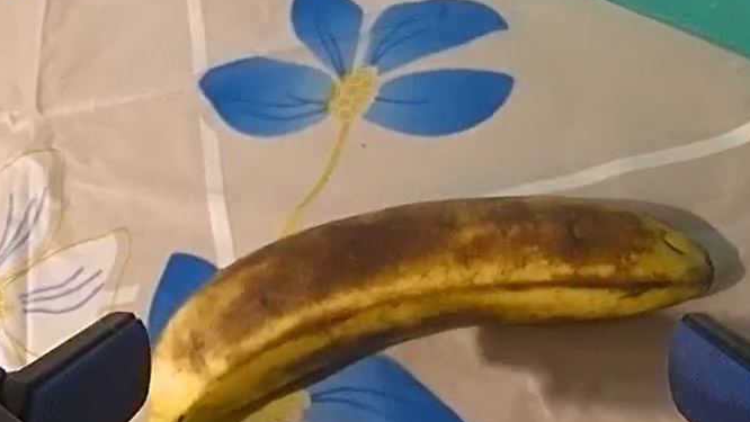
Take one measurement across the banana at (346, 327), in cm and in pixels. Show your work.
Actual size ≈ 14.2 cm
Endpoints: (147, 412), (628, 208)
Size in the image = √((628 − 147)² + (412 − 208)²) = 522 px
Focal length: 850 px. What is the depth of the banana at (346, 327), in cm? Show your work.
Distance = focal length × actual size / size in the image = 850 × 14.2 / 522 = 23.1 cm
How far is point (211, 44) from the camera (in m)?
0.319
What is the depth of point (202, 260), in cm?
25.9
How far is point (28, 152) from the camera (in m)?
0.294
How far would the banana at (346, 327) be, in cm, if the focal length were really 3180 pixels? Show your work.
Distance = focal length × actual size / size in the image = 3180 × 14.2 / 522 = 86.5 cm
